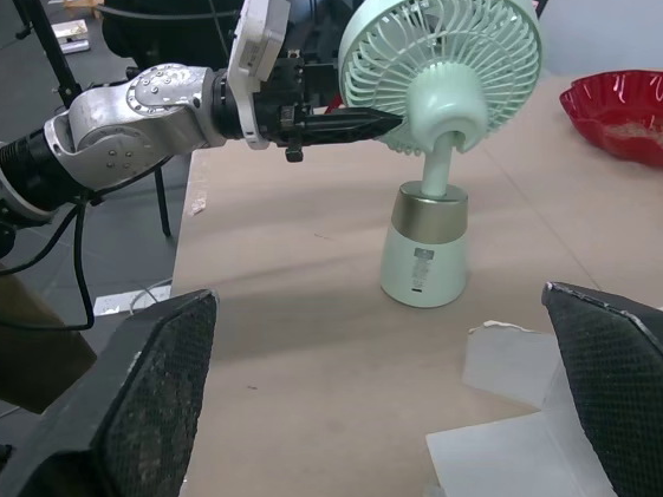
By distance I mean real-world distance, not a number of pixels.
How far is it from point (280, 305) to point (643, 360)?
1.165 ft

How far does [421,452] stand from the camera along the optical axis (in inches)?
11.76

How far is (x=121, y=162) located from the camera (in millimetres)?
333

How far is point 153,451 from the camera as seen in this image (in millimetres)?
67

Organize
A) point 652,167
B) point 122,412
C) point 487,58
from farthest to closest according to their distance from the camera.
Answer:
point 652,167, point 487,58, point 122,412

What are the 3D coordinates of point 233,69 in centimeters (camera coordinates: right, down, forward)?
(-6.2, -11.4, 29.7)

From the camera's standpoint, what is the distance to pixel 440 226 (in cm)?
34.9

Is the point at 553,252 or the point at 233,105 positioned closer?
the point at 233,105

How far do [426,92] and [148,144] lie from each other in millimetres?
195

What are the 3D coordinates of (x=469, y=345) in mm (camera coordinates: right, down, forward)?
(92, 64, 302)

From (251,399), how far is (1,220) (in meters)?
0.22

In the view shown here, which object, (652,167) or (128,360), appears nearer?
(128,360)

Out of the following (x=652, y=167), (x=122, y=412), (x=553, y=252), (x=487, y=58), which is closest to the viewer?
(x=122, y=412)

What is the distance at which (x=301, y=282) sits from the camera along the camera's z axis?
42.8 centimetres

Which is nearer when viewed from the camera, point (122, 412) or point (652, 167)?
point (122, 412)

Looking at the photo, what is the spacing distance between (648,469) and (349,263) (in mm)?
378

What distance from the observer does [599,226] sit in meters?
0.45

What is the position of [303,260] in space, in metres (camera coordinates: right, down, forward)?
(-0.027, 0.011, 0.452)

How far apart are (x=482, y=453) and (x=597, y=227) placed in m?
0.28

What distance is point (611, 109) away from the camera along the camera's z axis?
618 mm

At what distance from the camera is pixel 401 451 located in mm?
300

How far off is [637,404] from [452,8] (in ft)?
0.92

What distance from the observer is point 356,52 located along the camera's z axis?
301 mm
